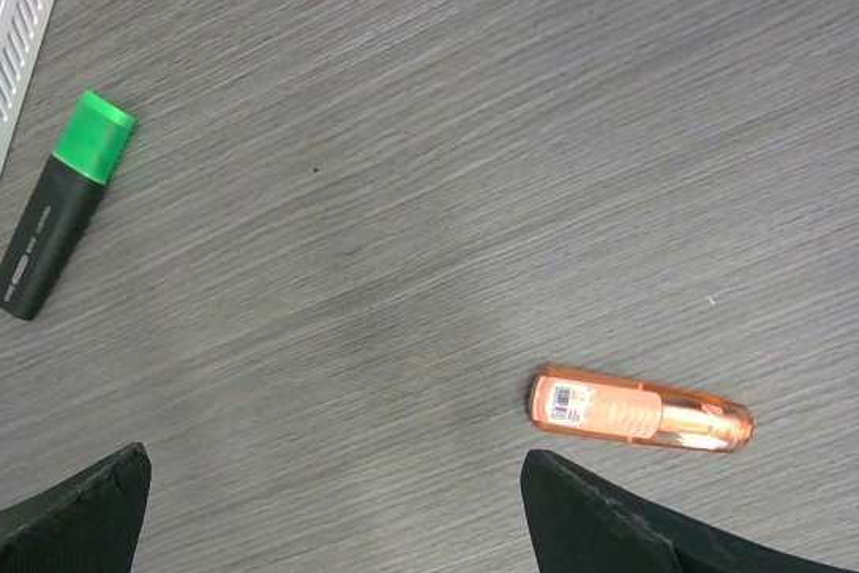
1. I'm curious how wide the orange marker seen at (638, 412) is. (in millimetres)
23
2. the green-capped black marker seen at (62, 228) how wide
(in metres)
0.026
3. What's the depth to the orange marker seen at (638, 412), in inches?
9.5
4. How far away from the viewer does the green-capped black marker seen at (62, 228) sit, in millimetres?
273
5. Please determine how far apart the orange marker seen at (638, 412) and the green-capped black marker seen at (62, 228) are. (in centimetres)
25.6
